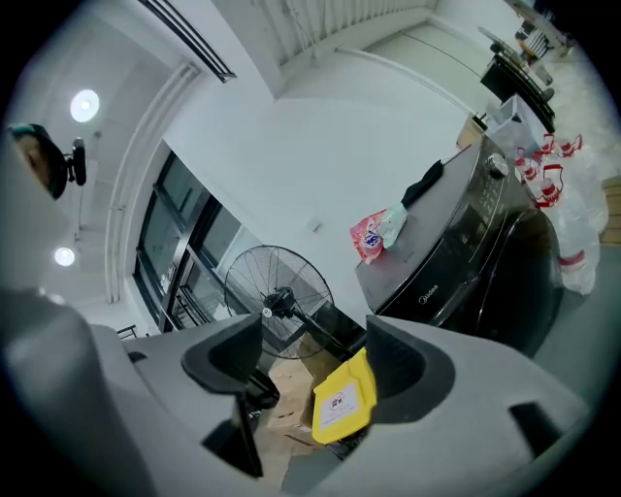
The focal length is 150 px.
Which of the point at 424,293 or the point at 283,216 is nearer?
the point at 424,293

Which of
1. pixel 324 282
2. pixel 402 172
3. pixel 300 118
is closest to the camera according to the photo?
pixel 324 282

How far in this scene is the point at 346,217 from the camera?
41.71 inches

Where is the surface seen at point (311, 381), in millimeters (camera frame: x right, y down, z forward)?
(4, 1015, 859)

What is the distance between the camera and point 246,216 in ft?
4.061

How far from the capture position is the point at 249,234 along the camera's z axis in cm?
165.0

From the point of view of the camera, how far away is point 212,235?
1.898m

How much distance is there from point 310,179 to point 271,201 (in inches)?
14.70

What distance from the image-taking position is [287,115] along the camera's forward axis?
113.0 cm

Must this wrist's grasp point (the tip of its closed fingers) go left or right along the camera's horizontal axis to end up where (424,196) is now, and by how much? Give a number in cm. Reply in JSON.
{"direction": "right", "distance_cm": 44.5}

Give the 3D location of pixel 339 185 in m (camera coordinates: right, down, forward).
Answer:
(0.212, -0.457, 1.062)

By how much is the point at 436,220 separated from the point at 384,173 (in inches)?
35.31

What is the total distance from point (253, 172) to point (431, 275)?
4.737 feet

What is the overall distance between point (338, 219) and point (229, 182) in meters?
1.125

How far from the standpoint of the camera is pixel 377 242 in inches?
20.83

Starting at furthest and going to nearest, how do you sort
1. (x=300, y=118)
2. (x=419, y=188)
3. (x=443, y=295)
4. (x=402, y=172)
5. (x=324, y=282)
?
(x=300, y=118) → (x=402, y=172) → (x=324, y=282) → (x=419, y=188) → (x=443, y=295)

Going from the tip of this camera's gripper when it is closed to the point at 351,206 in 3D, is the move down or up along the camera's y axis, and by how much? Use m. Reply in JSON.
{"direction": "up", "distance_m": 0.346}

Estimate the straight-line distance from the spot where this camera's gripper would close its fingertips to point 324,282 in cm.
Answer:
66.9

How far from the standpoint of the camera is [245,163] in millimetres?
1230

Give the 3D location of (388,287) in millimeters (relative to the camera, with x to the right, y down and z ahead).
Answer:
(171, 94, 295)

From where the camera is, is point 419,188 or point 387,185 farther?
point 387,185

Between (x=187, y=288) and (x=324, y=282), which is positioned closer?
(x=324, y=282)

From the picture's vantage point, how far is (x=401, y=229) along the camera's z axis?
48.4cm

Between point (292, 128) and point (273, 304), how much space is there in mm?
1462

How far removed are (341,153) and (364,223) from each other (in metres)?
0.760

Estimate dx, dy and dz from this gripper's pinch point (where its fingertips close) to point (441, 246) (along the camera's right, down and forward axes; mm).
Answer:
(255, -52, 119)

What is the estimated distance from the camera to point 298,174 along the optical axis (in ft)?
3.696
